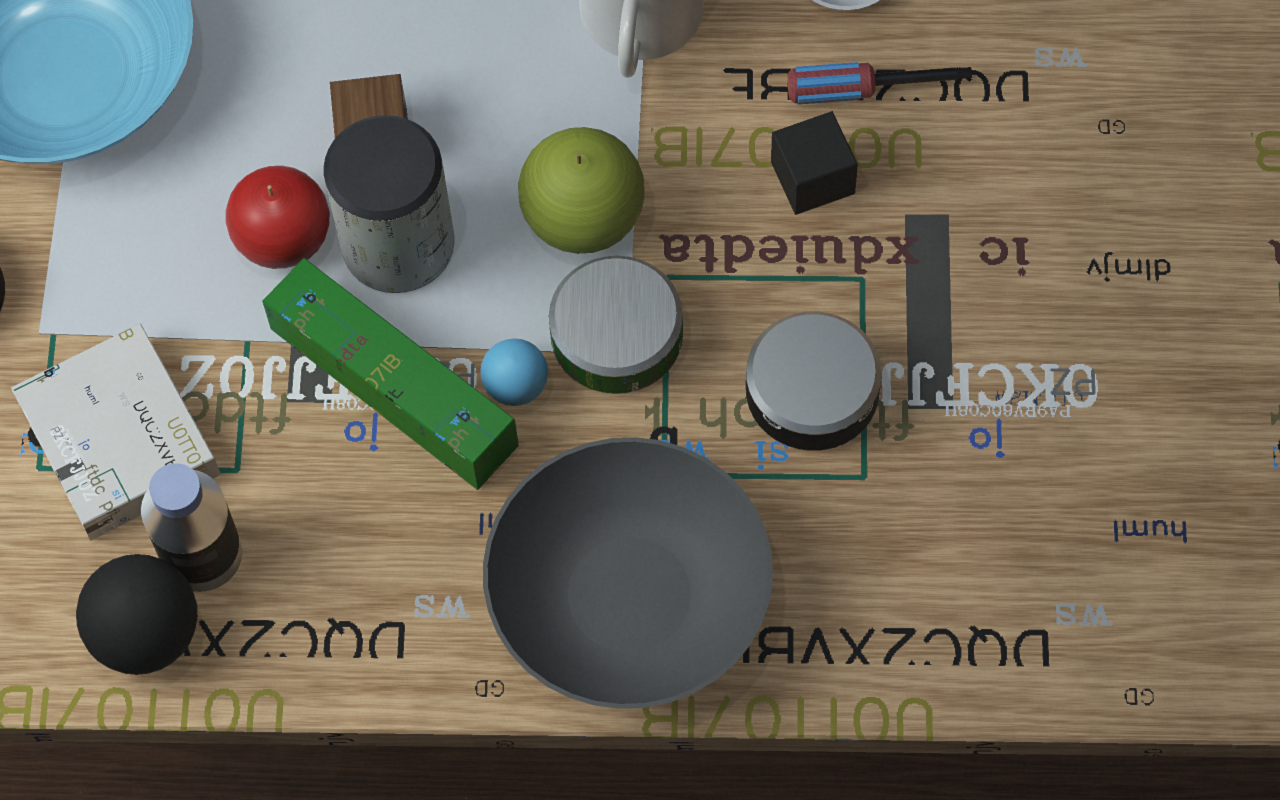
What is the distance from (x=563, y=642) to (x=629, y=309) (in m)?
0.218

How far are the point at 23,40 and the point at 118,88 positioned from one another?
0.077 m

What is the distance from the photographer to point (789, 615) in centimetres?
190.1

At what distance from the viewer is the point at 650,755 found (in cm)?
251.1

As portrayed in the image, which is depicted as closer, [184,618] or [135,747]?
[184,618]

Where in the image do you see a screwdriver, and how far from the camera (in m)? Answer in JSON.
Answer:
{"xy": [856, 81], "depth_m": 2.028}

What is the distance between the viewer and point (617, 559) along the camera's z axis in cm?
191.4

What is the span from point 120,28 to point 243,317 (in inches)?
9.21

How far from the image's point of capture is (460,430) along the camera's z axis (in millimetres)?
1907

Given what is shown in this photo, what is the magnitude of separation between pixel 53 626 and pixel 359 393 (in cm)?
24.0

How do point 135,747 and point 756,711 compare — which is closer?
point 756,711

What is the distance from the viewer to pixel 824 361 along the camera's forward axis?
6.340ft

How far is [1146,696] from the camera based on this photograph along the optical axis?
187.5 centimetres

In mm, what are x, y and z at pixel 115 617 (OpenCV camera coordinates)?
(-313, 130, 1835)

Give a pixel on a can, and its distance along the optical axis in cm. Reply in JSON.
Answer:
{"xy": [813, 381], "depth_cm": 192.7}

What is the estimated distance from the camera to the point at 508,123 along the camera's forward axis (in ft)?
6.711

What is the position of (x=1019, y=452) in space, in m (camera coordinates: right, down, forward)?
(0.240, 0.033, 1.942)

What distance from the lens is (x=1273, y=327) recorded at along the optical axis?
6.478 feet
